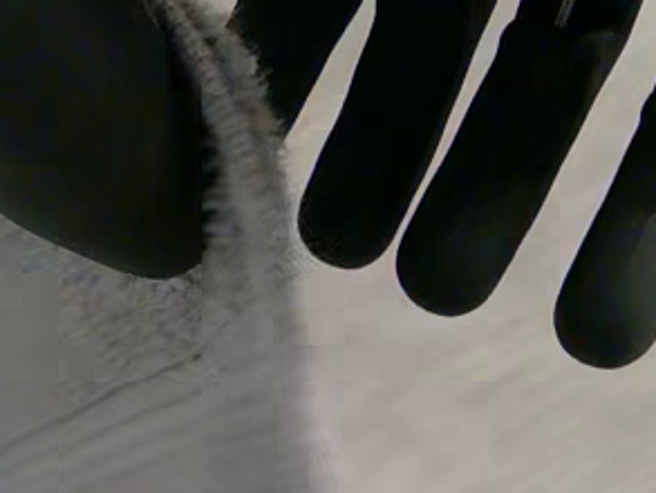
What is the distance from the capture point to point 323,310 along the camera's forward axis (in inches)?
21.66

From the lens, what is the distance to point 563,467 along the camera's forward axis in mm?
556

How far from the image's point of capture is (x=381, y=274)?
0.552m

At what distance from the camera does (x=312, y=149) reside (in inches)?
21.67

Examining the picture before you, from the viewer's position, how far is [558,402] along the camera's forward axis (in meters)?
0.555

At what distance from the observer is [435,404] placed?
21.77 inches

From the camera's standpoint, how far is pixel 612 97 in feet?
1.816

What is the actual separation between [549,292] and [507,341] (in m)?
0.041

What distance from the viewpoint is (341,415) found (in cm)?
55.1

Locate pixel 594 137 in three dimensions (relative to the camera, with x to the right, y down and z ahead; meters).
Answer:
(0.165, -0.066, 0.554)

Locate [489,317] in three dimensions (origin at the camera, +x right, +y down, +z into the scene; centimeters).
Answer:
(10.1, 4.5, 55.4)

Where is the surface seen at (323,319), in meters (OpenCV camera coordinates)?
(-0.003, 0.046, 0.550)

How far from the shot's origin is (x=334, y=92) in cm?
54.9
